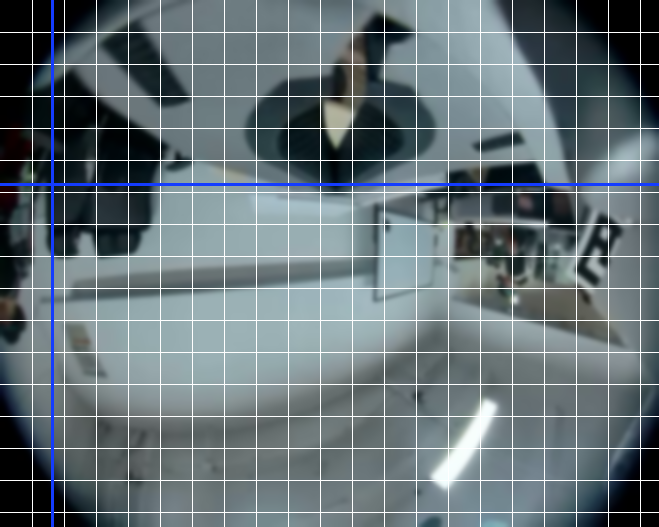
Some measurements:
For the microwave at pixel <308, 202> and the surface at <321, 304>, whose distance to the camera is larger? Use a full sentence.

Between the microwave at pixel <308, 202> and the surface at <321, 304>, the greater distance from the camera belongs to the surface at <321, 304>.

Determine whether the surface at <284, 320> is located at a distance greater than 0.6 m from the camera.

yes

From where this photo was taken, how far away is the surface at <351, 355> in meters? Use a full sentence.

In camera coordinates, the surface at <351, 355> has a depth of 1.63 m.

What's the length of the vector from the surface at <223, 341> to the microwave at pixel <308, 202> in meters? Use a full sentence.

As the crow flies, the surface at <223, 341> to the microwave at pixel <308, 202> is 1.18 m.

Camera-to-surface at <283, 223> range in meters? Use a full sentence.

The depth of the surface at <283, 223> is 1.24 m.

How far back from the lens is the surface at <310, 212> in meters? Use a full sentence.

From where the picture was taken, the surface at <310, 212> is about 0.75 m away.

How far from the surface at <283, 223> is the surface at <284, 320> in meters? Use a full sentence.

The Euclidean distance from the surface at <284, 320> to the surface at <283, 223> measures 0.80 m.

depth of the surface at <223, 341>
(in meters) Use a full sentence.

The scene depth at the surface at <223, 341> is 1.00 m.

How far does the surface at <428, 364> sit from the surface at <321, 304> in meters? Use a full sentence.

The straight-line distance between the surface at <321, 304> and the surface at <428, 364> is 2.36 m.

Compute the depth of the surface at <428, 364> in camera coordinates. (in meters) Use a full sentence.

The z-distance from the camera to the surface at <428, 364> is 2.13 m.

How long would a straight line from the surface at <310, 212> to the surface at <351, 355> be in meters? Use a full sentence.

The distance of the surface at <310, 212> from the surface at <351, 355> is about 1.60 m.

